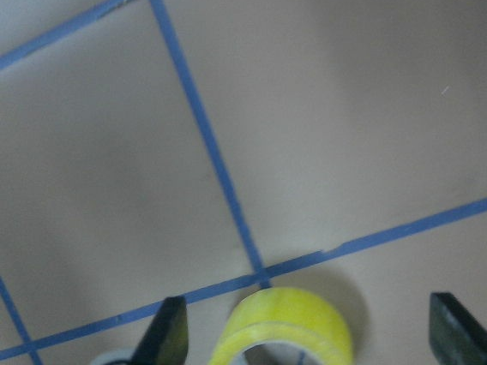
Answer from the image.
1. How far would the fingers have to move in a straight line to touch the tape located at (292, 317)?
5.5in
